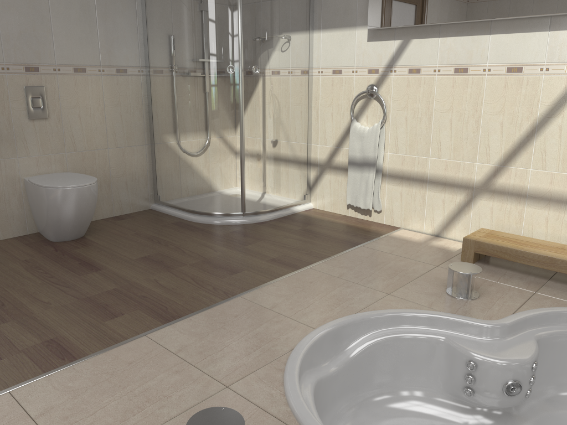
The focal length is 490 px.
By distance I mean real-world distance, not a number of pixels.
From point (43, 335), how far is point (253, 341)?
2.73ft

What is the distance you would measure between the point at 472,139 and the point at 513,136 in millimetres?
230

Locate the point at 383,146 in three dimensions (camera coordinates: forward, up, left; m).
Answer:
(3.33, 0.45, -0.68)

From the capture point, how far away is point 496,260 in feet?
9.08

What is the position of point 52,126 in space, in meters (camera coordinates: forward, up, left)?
(3.18, 0.56, 1.50)

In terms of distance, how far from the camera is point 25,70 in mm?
3007

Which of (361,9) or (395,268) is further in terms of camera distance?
(361,9)

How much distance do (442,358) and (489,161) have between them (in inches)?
53.1

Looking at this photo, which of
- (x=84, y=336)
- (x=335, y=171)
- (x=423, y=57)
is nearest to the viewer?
(x=84, y=336)

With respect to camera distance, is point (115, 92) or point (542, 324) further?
point (115, 92)

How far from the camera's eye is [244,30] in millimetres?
3164

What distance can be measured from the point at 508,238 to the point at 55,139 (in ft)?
9.34

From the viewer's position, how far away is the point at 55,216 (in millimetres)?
2900

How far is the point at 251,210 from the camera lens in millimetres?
3484

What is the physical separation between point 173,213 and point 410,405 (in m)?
2.22

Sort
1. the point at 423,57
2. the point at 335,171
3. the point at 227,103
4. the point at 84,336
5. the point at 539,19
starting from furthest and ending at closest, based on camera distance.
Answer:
the point at 335,171 > the point at 227,103 > the point at 423,57 > the point at 539,19 > the point at 84,336

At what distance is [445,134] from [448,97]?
22 cm

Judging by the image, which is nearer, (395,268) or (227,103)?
(395,268)

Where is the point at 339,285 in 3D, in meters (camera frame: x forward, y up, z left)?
(2.42, -0.36, -0.27)

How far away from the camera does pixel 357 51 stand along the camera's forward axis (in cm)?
335

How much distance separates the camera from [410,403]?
6.87ft

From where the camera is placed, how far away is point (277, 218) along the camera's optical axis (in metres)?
3.58

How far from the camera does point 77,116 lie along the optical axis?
3294mm
